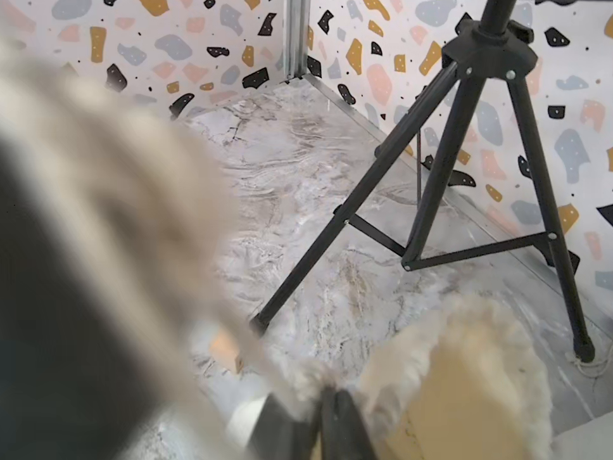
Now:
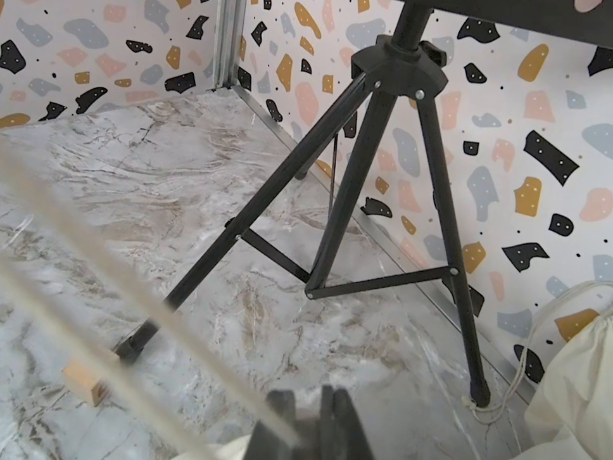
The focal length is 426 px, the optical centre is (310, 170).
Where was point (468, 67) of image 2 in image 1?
[549, 31]
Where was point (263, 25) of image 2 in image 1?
[330, 13]
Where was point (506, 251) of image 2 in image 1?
[602, 211]
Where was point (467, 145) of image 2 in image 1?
[552, 109]
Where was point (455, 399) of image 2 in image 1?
[559, 356]
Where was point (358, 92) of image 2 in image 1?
[450, 79]
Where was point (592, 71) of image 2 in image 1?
out of view
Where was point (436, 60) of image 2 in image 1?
[523, 38]
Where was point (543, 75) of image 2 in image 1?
out of view
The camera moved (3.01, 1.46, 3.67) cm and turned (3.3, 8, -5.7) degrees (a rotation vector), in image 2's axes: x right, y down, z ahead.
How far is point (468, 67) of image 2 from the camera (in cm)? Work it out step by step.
Match in image 1: (549, 31)
Lens distortion: small, but non-square pixels can throw off triangulation
Estimated depth ≈ 44.8 cm
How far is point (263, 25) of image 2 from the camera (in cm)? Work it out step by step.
Match in image 1: (330, 13)
Lens distortion: small, but non-square pixels can throw off triangulation
Estimated depth ≈ 66.6 cm
